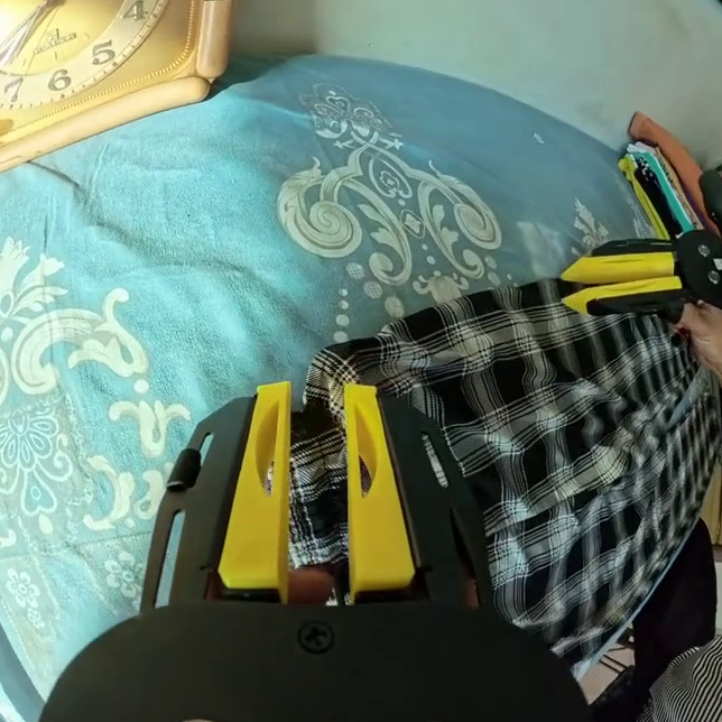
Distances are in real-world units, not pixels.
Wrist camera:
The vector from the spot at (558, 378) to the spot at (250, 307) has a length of 0.315 meters.
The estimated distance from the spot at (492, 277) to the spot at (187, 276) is 0.292 meters.
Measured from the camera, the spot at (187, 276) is 0.218 meters away.
